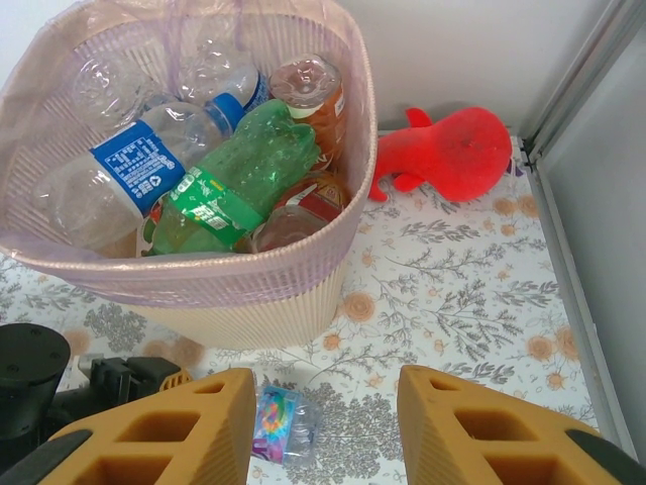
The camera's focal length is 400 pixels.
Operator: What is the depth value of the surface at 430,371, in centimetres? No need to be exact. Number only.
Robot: 9
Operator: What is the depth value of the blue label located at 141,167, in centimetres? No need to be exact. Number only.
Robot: 27
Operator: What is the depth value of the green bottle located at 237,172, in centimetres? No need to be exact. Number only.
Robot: 26
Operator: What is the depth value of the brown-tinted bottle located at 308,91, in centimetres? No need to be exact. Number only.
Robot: 30
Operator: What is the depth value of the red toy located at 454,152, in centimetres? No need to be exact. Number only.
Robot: 51
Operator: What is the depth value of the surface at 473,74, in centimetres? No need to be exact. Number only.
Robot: 58
